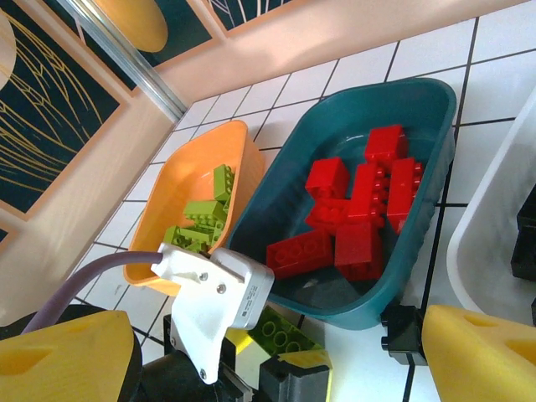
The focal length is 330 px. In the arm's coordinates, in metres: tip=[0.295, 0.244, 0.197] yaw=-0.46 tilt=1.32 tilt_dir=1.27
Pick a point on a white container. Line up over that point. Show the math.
White container: pixel (487, 288)
Going straight down, the gripper lands: below the image
Error right in the image ~ 0.070 m
Error up in the image ~ 0.082 m
Image right, in the arm's axes = (cos(yaw), sin(yaw)) = (cos(-0.46), sin(-0.46)) = (0.896, -0.444)
Image up, in the arm's axes = (-sin(yaw), cos(yaw)) = (0.444, 0.896)
Move = error right * image right + error up * image up = 0.070 * (0.896, -0.444) + 0.082 * (0.444, 0.896) = (0.099, 0.042) m
New position = tip + move = (0.295, 0.244) + (0.099, 0.042) = (0.394, 0.286) m
Distance to move = sqrt(0.099**2 + 0.042**2) = 0.108 m
Already lined up (within 0.02 m)? 0.108 >= 0.02, so no
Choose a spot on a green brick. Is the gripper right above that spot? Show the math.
Green brick: pixel (224, 177)
Going straight down, the gripper lands: below the image
Error right in the image ~ -0.158 m
Error up in the image ~ 0.314 m
Image right, in the arm's axes = (cos(yaw), sin(yaw)) = (cos(-0.46), sin(-0.46)) = (0.896, -0.444)
Image up, in the arm's axes = (-sin(yaw), cos(yaw)) = (0.444, 0.896)
Move = error right * image right + error up * image up = -0.158 * (0.896, -0.444) + 0.314 * (0.444, 0.896) = (-0.002, 0.351) m
New position = tip + move = (0.295, 0.244) + (-0.002, 0.351) = (0.293, 0.595) m
Distance to move = sqrt((-0.002)**2 + 0.351**2) = 0.351 m
Lined up (within 0.02 m)? 0.351 >= 0.02, so no
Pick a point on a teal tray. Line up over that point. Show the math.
Teal tray: pixel (333, 129)
Going straight down, the gripper lands: below the image
Error right in the image ~ 0.004 m
Error up in the image ~ 0.305 m
Image right, in the arm's axes = (cos(yaw), sin(yaw)) = (cos(-0.46), sin(-0.46)) = (0.896, -0.444)
Image up, in the arm's axes = (-sin(yaw), cos(yaw)) = (0.444, 0.896)
Move = error right * image right + error up * image up = 0.004 * (0.896, -0.444) + 0.305 * (0.444, 0.896) = (0.139, 0.272) m
New position = tip + move = (0.295, 0.244) + (0.139, 0.272) = (0.434, 0.516) m
Distance to move = sqrt(0.139**2 + 0.272**2) = 0.305 m
Already lined up (within 0.02 m)? 0.305 >= 0.02, so no
